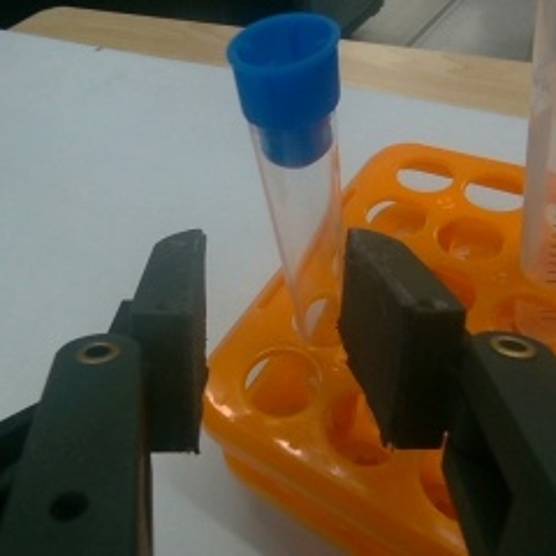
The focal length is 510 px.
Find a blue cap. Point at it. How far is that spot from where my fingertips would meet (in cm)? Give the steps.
Where the fingertips would meet: pixel (277, 307), depth ≈ 11.2 cm
Blue cap: pixel (283, 49), depth ≈ 7.9 cm
Forward = object depth − fingertip depth = 7.9 − 11.2 = -3.3 cm
Right of the fingertips ≈ -0.2 cm
Down from the fingertips ≈ -4.2 cm
Straight-line distance = √(forward² + right² + down²) = √((-3.3)² + (-0.2)² + (-4.2)²) = 5.3 cm
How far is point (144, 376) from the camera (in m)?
0.072
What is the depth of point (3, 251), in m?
0.253
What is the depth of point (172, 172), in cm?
27.7
